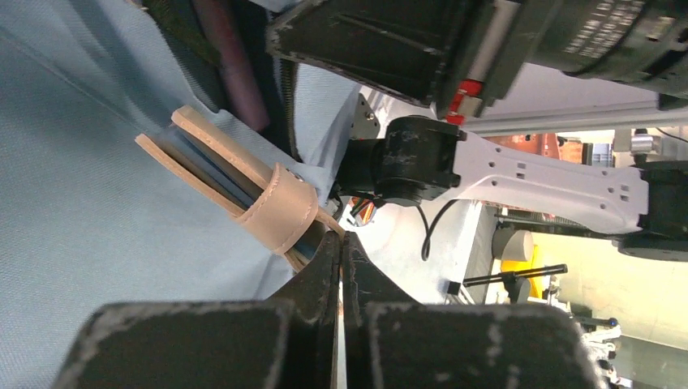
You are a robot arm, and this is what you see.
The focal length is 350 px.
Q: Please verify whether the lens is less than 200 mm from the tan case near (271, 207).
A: Yes.
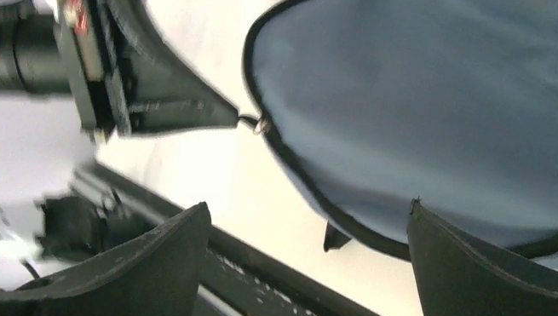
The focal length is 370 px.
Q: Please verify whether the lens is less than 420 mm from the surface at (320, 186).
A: Yes.
